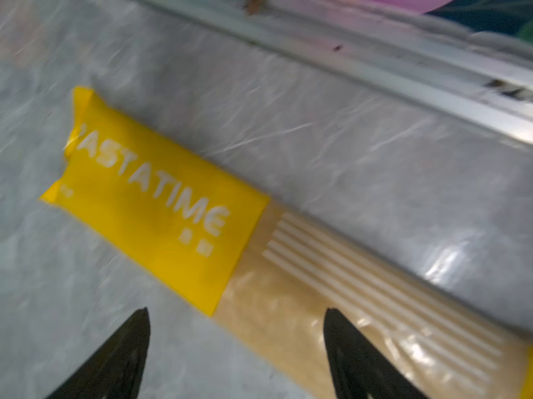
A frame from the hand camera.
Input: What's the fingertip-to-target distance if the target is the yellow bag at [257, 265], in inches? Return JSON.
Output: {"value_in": 1.4}
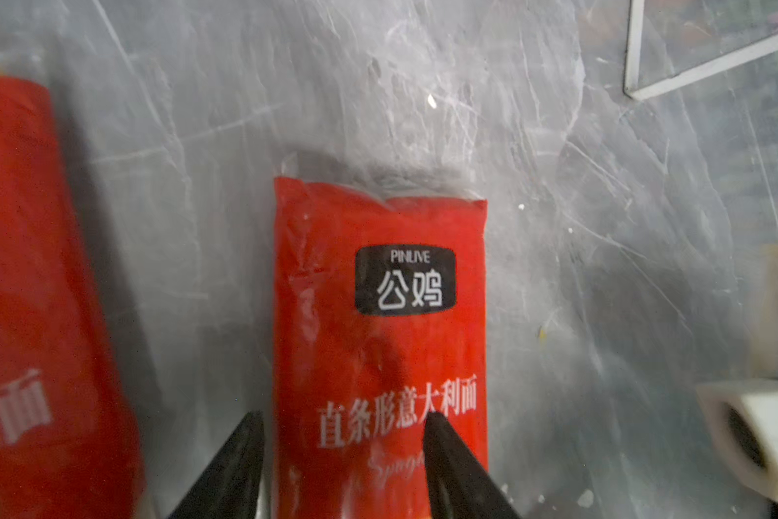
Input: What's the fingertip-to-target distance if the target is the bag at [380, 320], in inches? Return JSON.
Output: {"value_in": 1.3}
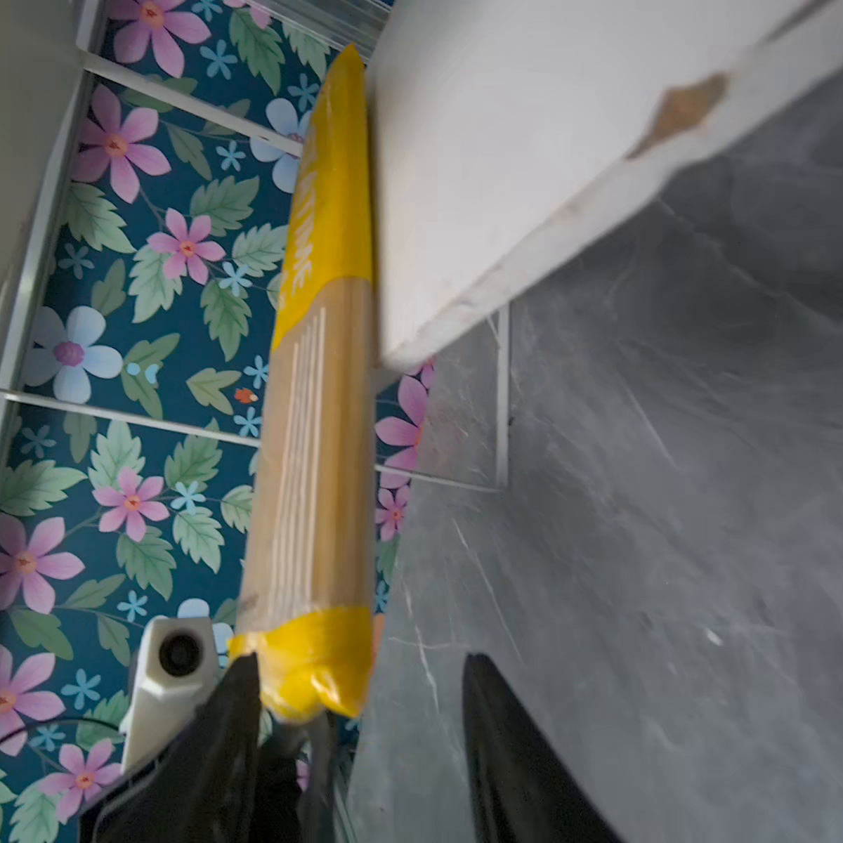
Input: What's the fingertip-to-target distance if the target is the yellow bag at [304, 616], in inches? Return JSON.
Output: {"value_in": 1.1}
